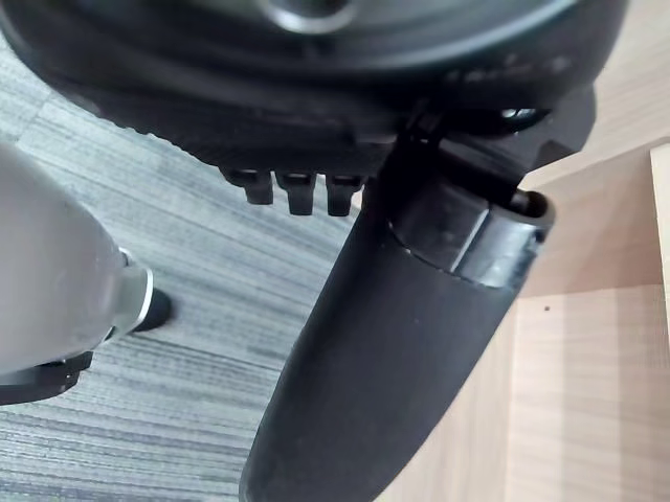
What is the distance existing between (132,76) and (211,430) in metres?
0.528

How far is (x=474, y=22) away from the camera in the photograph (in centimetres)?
3.6

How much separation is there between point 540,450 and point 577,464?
0.064 meters

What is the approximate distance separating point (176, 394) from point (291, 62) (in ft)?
1.705

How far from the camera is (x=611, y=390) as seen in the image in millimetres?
547

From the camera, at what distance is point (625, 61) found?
0.887 feet

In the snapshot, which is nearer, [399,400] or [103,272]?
[399,400]

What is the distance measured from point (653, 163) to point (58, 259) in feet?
1.545

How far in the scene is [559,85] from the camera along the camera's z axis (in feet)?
0.150

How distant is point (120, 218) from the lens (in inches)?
18.07

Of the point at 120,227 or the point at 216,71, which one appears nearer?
the point at 216,71

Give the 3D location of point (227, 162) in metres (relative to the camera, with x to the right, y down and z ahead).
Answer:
(-0.030, -0.026, 0.077)

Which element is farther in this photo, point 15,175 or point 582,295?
point 582,295

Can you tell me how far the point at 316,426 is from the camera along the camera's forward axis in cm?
5.5

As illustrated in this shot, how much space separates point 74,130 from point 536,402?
0.933 metres

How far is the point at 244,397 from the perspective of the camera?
1.615ft

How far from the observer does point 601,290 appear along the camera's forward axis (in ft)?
2.001

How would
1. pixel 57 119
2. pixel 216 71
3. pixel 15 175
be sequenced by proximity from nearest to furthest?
1. pixel 216 71
2. pixel 15 175
3. pixel 57 119

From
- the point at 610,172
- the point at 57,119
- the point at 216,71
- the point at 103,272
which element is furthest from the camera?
the point at 57,119

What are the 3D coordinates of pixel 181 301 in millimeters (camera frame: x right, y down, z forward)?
(-252, 53, 476)

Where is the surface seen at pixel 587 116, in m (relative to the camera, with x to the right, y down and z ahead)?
(0.050, -0.031, 0.065)

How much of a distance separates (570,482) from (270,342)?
1.912 feet

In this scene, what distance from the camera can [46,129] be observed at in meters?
0.435
